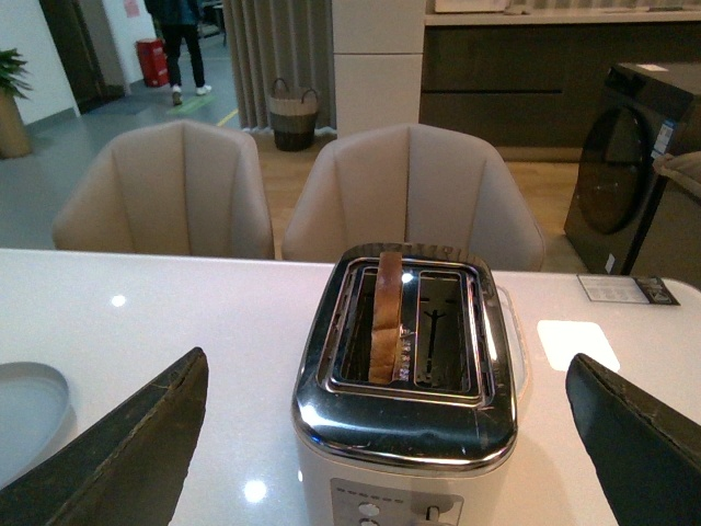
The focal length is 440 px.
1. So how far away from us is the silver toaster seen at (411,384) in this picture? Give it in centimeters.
29.7 centimeters
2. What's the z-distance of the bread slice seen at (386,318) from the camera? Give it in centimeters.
31.0 centimeters
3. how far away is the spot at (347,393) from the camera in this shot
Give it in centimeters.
29.1 centimeters
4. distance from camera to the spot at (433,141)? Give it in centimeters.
87.5 centimeters
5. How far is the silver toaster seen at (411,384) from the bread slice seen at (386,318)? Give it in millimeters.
48 millimeters
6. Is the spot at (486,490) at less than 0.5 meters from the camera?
yes
